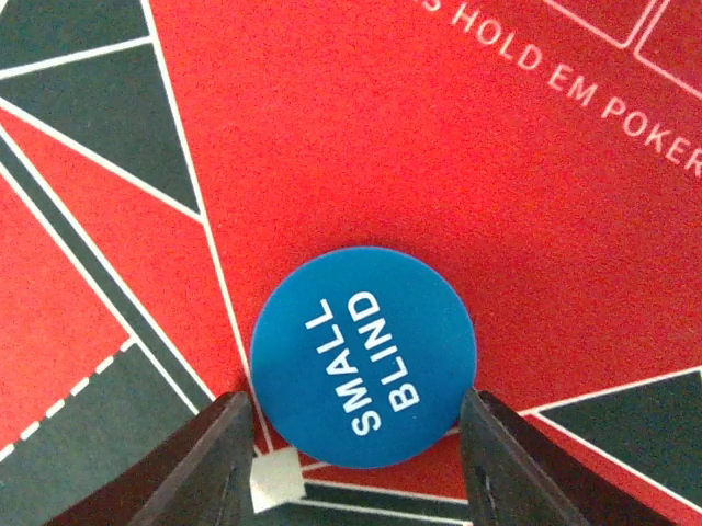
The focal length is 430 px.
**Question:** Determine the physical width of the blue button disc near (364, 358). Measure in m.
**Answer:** 0.048m

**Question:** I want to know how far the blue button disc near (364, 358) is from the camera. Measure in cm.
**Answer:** 9.3cm

